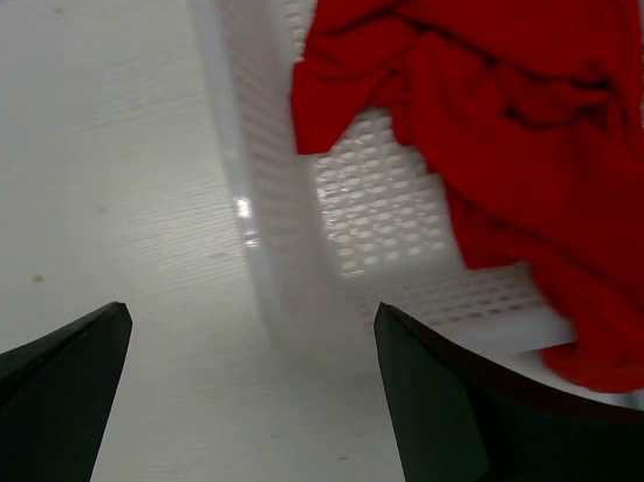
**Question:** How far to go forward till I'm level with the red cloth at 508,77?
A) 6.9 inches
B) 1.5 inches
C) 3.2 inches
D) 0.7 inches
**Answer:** A)

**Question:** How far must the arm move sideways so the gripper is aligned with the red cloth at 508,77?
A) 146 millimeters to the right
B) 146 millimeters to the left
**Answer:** A)

